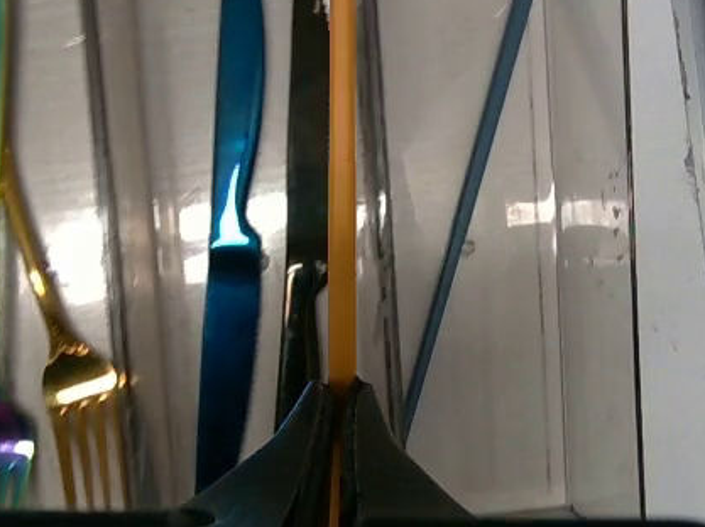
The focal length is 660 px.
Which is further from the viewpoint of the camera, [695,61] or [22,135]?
[695,61]

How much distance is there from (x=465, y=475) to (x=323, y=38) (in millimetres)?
178

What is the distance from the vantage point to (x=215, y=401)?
245 mm

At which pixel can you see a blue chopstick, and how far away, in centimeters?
(465,213), 25.9 centimeters

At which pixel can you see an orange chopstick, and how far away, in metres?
(342,162), 0.150 metres

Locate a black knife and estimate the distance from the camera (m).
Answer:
(303, 196), 0.251 m

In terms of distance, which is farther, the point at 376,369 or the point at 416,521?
the point at 376,369

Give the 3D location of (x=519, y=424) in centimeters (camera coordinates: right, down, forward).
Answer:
(6.8, 6.5, 26.1)

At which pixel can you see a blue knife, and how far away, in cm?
(232,213), 24.7 cm

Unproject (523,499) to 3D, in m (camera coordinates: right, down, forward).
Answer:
(0.070, 0.096, 0.261)

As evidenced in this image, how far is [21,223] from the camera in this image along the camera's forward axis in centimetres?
24.5

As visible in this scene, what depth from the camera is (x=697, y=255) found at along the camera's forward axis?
0.272 m

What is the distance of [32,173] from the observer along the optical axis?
0.246 meters

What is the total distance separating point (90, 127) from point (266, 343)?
0.102 meters

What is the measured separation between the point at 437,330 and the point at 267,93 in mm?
110

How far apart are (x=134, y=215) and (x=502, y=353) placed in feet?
0.495

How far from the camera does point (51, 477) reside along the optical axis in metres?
0.237

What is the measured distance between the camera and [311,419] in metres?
0.115

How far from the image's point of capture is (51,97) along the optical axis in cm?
24.8

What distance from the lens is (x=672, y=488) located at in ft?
0.880

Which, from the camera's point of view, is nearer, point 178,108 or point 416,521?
point 416,521
